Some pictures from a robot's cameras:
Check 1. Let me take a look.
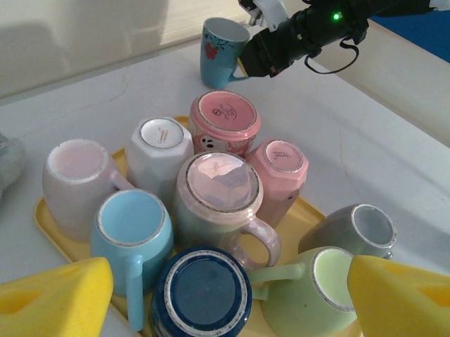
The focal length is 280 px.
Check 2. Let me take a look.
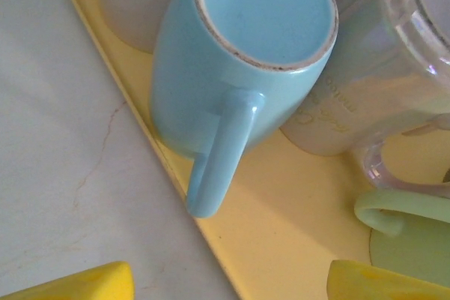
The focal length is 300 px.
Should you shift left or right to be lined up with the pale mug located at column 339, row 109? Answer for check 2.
right
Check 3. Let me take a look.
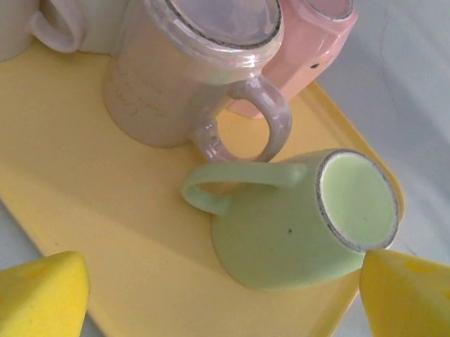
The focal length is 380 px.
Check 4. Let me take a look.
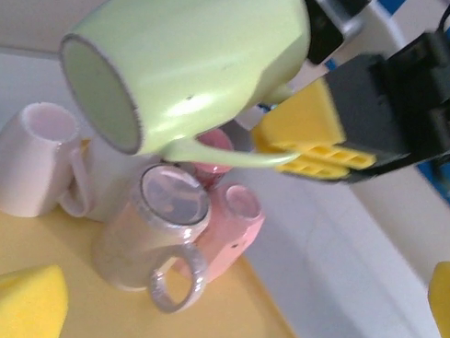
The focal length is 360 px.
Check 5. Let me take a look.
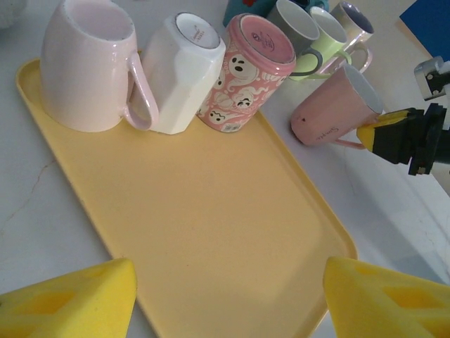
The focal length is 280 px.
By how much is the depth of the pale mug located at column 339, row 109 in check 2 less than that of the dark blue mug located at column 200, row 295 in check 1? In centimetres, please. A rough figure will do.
7 cm
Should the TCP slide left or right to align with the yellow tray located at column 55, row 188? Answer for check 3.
left
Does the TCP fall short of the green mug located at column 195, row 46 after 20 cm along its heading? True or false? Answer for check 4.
false
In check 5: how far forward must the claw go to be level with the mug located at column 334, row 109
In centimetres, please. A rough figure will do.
31 cm
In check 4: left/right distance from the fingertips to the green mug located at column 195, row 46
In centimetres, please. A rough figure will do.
left 2 cm
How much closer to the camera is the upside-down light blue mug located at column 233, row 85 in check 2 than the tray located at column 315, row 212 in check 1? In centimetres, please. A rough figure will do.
30 cm
